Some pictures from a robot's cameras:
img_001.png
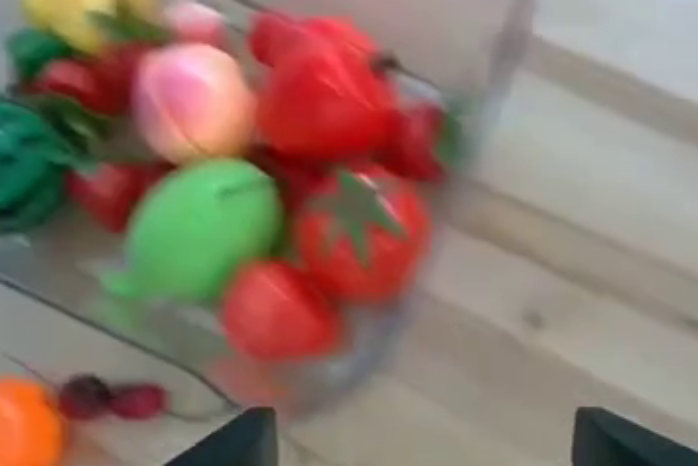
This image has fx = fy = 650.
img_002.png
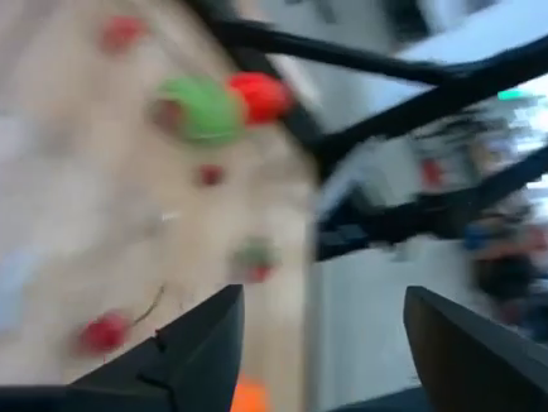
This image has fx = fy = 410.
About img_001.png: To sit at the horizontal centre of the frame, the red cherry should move right.
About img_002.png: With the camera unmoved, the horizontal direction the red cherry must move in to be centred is right.
